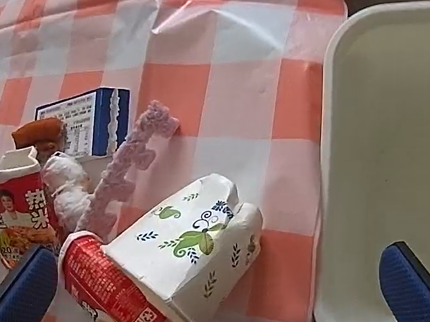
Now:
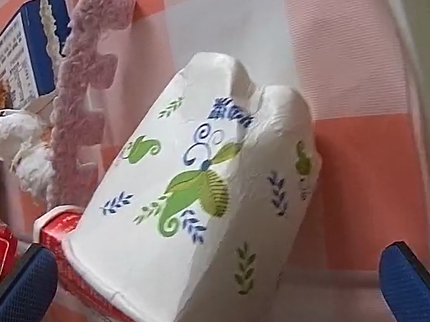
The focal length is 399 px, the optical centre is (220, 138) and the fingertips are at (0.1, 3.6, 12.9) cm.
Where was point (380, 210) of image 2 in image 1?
[284, 286]
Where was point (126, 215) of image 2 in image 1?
[153, 243]
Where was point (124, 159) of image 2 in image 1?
[155, 215]
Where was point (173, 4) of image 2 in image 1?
[204, 135]
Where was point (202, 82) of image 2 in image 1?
[212, 189]
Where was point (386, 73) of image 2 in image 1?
[307, 214]
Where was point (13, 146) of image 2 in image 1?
[59, 180]
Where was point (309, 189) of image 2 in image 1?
[250, 260]
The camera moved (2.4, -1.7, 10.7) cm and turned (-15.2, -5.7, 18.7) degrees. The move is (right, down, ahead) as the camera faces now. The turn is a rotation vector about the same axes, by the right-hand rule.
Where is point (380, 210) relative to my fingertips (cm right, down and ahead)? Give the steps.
Match in image 1: (284, 286)
Lens distortion: large, but it mostly cancels out here
Corrected for the turn = (284, 286) rotated by (15.2, 5.7, -18.7) degrees = (347, 145)
Parallax in y = 145 - 210 = -65 px
Pixels from centre = 145 - 138 = 7 px
Depth = (focal length * move down - pixels from centre * move ahead) / parallax = (399 * (-1.7) - 7 * 10.7) / (-65) = (-678.3 - 74.9) / (-65) = -753.2 / (-65) = 11.6 cm
Right of the camera: about 5.0 cm
Down from the camera: about 2.3 cm
Offset = (right, down, depth) - fingertips = (5.0, 2.3, 11.6) - (0.1, 3.6, 12.9) = (4.9, -1.3, -1.3) cm
Between the fingers? maybe
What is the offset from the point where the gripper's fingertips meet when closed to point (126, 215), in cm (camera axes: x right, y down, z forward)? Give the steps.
Match in image 1: (153, 243)
Lens distortion: small
Corrected for the turn = (153, 243) rotated by (15.2, 5.7, -18.7) degrees = (213, 145)
Parallax in x = 213 - 126 = 87 px
Pixels from centre = 213 - 220 = -7 px
Depth = (focal length * move right - pixels from centre * move ahead) / parallax = (399 * 2.4 - (-7) * 10.7) / 87 = (957.6 - (-74.9)) / 87 = 1032.5 / 87 = 11.9 cm
Right of the camera = (x - centre x) * depth / focal length = (126 - 220) * 11.9 / 399 = -2.8 cm
Down from the camera = (y - centre y) * depth / focal length = (215 - 138) * 11.9 / 399 = 2.3 cm
Offset = (right, down, depth) - fingertips = (-2.8, 2.3, 11.9) - (0.1, 3.6, 12.9) = (-2.9, -1.3, -1.0) cm
Between the fingers? maybe
